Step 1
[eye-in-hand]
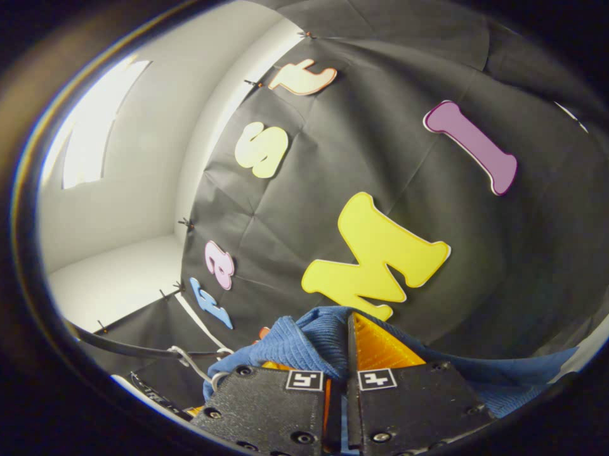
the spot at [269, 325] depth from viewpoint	69 cm.
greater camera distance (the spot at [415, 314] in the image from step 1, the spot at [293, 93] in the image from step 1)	The spot at [293, 93] in the image from step 1.
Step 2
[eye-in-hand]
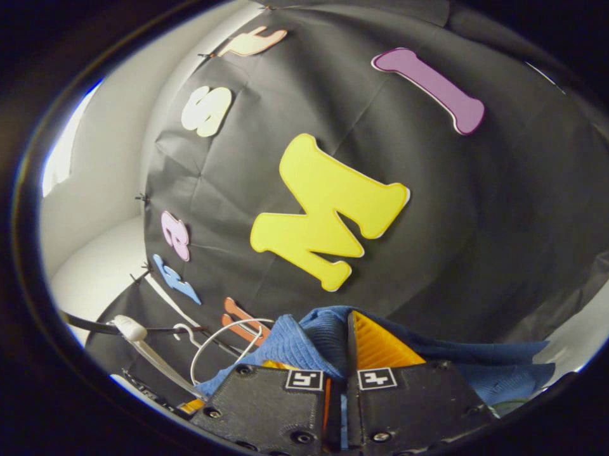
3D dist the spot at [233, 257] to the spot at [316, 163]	41 cm.
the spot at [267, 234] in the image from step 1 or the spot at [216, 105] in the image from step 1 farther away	The spot at [216, 105] in the image from step 1.
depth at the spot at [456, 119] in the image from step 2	29 cm.
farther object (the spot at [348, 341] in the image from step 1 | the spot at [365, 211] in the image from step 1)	The spot at [365, 211] in the image from step 1.
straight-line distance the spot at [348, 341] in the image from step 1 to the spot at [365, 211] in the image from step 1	42 cm.
